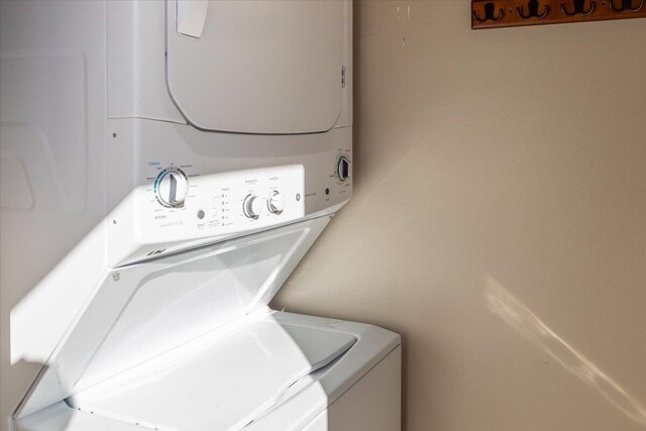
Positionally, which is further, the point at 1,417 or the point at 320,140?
the point at 320,140

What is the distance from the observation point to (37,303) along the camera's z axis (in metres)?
1.46

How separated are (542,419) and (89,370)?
58.4 inches

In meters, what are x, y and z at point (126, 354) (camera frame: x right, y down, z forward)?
(-0.52, 0.37, 1.73)

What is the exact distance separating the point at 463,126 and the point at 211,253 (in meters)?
1.01

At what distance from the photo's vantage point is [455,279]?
227cm

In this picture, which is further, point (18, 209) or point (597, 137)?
point (597, 137)

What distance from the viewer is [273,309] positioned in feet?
8.30

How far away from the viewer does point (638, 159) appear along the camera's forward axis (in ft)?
6.59

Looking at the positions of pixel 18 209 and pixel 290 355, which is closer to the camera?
pixel 18 209

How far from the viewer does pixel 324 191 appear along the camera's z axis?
6.51 feet

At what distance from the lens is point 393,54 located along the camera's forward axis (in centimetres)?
228

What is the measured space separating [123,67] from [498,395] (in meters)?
1.67

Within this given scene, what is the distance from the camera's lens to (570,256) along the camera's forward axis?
2.12 metres

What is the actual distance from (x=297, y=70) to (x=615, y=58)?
101 cm

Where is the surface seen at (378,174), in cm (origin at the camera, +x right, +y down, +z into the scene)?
(20, -15, 234)

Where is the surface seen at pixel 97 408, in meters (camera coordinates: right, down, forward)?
(-0.55, 0.47, 1.57)

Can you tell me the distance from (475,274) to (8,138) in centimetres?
151

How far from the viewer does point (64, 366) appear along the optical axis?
1.49 metres

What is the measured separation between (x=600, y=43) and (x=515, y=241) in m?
0.68

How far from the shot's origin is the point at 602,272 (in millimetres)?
2084
